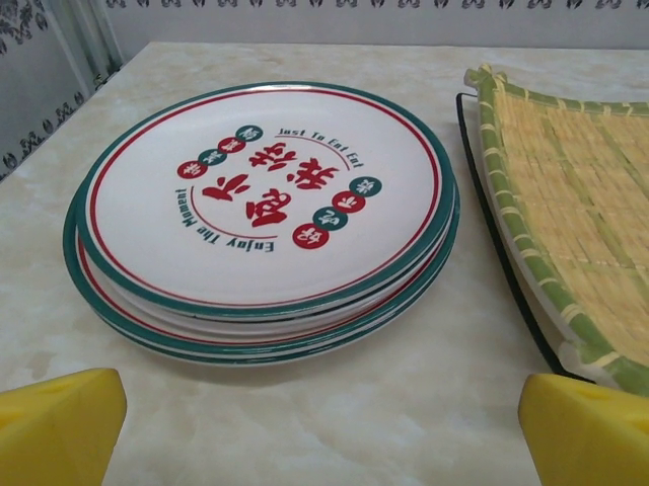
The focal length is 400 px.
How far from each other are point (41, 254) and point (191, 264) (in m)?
0.113

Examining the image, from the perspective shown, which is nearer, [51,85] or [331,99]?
[331,99]

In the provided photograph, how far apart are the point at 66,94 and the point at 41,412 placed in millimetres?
445

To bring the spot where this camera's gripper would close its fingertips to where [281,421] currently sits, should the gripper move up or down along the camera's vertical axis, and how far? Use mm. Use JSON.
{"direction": "down", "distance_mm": 35}

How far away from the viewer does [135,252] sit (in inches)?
6.78

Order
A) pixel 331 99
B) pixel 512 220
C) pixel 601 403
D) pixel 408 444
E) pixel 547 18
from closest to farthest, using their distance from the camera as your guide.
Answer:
pixel 601 403, pixel 408 444, pixel 512 220, pixel 331 99, pixel 547 18

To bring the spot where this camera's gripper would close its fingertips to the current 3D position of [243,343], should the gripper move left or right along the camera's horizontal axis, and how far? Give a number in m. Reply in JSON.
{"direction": "left", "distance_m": 0.028}

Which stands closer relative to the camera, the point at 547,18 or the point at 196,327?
the point at 196,327

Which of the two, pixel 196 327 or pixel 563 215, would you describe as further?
pixel 563 215

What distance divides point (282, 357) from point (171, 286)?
5.2 centimetres

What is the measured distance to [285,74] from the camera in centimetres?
36.7

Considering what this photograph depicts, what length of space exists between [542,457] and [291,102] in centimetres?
22.6

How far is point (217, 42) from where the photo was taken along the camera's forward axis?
0.425m

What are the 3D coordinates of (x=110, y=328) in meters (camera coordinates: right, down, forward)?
(-0.099, 0.039, 0.188)

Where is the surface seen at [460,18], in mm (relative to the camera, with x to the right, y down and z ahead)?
(139, -221, 382)

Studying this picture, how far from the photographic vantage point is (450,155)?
0.897 feet

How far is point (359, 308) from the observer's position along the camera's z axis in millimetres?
152

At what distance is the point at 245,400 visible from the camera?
0.162 m

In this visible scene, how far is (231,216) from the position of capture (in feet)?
0.635

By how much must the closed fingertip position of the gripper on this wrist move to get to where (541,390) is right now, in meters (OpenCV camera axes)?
(0.048, -0.003, -0.007)

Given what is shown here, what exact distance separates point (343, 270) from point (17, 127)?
362 mm

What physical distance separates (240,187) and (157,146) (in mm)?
63

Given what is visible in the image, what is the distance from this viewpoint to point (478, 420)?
15.4 centimetres

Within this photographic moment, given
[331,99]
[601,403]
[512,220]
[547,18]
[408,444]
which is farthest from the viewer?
[547,18]

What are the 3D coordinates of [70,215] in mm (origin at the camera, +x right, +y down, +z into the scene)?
(-121, -15, 193)

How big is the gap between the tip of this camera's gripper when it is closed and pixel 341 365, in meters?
0.080

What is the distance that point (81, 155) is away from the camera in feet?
0.946
